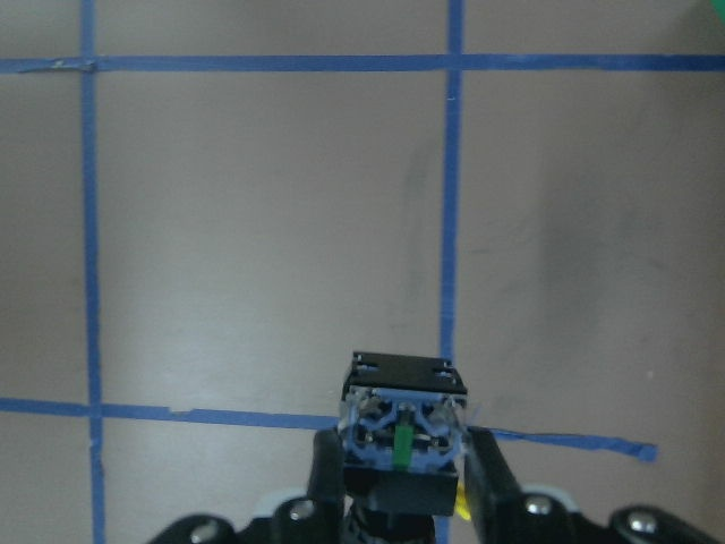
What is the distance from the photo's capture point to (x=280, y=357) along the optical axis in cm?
35.5

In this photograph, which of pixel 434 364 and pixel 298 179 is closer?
pixel 434 364

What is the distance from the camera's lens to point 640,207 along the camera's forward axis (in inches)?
12.89

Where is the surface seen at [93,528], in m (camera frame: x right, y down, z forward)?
(-0.195, 0.184, 0.377)

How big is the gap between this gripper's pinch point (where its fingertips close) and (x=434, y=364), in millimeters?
32

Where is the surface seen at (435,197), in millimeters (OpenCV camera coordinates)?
(46, -49, 337)

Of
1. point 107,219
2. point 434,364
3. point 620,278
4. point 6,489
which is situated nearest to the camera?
point 434,364

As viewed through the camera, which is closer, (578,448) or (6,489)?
(578,448)

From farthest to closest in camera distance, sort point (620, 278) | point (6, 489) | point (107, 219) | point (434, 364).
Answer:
point (6, 489)
point (107, 219)
point (620, 278)
point (434, 364)

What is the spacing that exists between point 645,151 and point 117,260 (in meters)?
0.35

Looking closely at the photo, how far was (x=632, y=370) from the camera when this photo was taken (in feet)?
1.10

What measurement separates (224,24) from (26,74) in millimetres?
141

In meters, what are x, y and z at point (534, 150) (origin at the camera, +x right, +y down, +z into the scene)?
(0.107, -0.078, 0.330)

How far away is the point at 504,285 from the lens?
339 mm

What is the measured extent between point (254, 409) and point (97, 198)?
0.18 metres

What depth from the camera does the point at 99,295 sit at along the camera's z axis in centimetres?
36.2

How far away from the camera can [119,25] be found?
344 mm

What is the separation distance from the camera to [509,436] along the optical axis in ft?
1.14

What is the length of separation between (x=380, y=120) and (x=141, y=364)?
9.11 inches

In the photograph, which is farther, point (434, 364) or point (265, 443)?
point (265, 443)

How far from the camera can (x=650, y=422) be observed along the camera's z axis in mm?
339

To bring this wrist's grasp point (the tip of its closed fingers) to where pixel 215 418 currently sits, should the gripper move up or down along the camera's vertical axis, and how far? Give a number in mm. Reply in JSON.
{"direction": "down", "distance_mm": 42}

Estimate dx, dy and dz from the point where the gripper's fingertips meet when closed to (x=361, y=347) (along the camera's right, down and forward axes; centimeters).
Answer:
(-1.4, -0.9, 19.0)

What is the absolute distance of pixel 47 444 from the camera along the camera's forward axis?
374mm

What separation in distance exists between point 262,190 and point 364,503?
0.780 ft

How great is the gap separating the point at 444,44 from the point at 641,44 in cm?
11.9

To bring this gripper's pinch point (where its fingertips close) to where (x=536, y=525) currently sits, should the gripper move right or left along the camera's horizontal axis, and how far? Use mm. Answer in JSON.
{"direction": "right", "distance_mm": 22}
